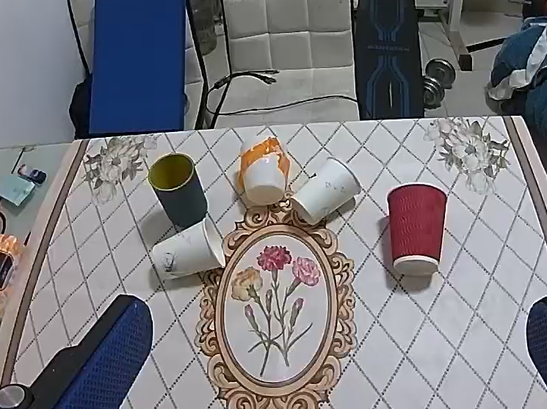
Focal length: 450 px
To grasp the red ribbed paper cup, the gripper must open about 7.6 centimeters.
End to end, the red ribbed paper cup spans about 13.0 centimeters.
